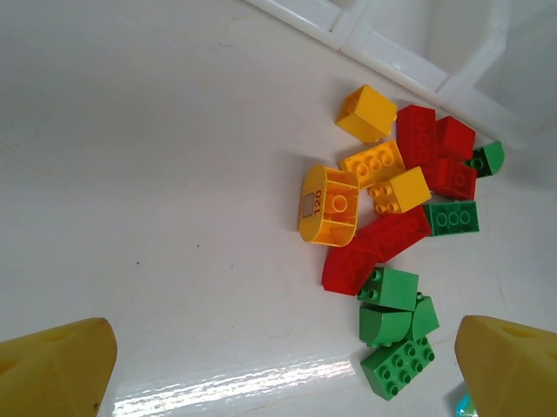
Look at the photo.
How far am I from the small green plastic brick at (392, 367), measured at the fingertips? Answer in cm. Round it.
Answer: 24 cm
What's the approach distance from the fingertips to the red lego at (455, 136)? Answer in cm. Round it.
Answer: 26 cm
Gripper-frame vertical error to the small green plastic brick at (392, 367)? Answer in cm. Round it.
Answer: down 18 cm
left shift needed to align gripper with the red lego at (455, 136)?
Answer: no
